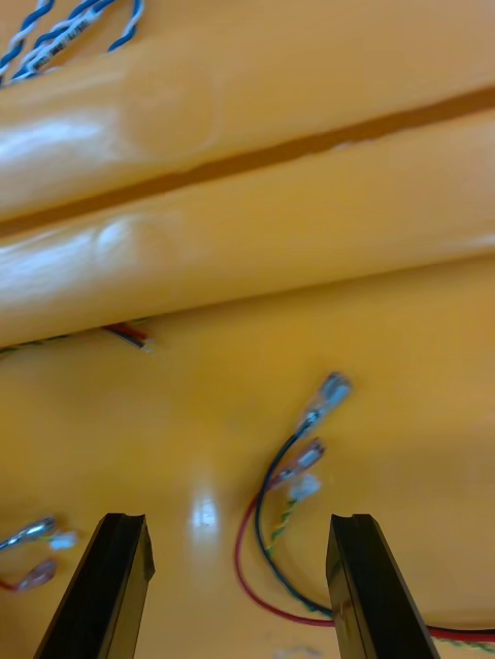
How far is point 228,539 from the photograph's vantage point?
0.141 m

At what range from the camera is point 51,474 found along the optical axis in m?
0.146

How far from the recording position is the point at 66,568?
15.7 cm

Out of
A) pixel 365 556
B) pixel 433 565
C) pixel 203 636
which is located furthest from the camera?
pixel 203 636

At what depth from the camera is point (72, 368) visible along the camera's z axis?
132 mm

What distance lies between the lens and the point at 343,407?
0.121 metres

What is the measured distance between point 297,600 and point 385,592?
8.0cm

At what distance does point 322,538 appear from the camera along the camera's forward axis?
0.135m

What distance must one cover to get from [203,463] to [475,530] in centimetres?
8.8

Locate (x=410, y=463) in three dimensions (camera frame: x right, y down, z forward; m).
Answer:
(0.052, 0.041, 0.123)

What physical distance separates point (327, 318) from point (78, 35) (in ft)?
0.323

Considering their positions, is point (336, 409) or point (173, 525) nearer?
point (336, 409)

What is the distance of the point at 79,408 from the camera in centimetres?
13.6

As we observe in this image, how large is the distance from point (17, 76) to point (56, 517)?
0.476 ft

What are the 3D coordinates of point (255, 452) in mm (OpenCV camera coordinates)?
(5, 39, 130)

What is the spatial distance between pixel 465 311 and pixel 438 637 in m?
0.114

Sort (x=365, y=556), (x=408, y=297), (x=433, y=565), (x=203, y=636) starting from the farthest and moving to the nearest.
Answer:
1. (x=203, y=636)
2. (x=433, y=565)
3. (x=408, y=297)
4. (x=365, y=556)

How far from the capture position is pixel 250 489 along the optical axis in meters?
0.134

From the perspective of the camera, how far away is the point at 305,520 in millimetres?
134

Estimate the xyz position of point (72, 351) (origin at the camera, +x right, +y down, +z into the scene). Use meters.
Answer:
(-0.053, 0.007, 0.131)

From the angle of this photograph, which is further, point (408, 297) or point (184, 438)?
point (184, 438)

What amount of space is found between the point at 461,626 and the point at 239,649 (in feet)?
0.263

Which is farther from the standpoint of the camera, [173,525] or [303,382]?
[173,525]
